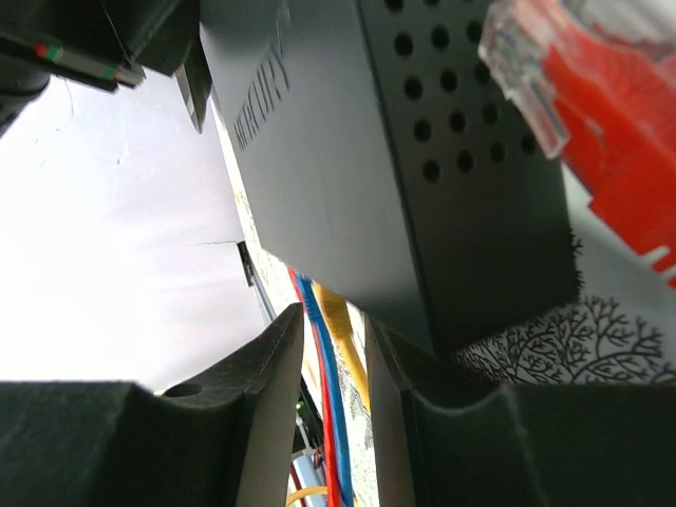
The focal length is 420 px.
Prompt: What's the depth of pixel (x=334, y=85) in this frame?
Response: 62 mm

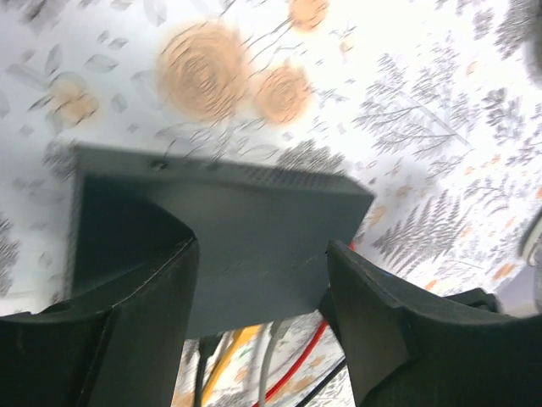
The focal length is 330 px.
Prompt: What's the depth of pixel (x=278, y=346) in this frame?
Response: 295 mm

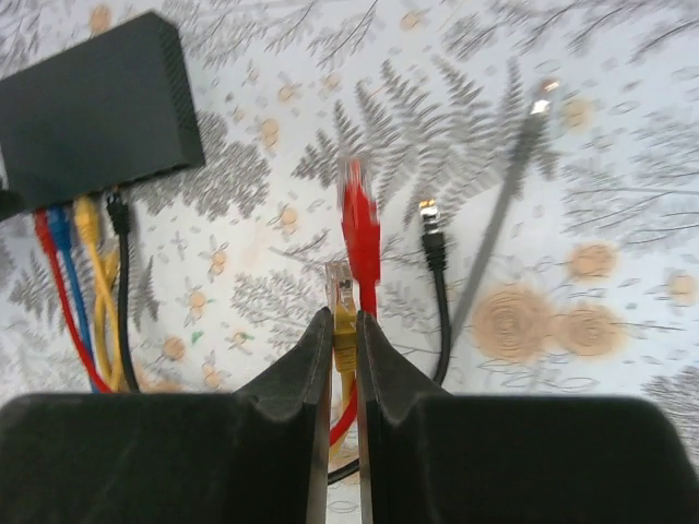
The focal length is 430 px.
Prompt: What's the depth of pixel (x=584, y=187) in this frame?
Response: 232 mm

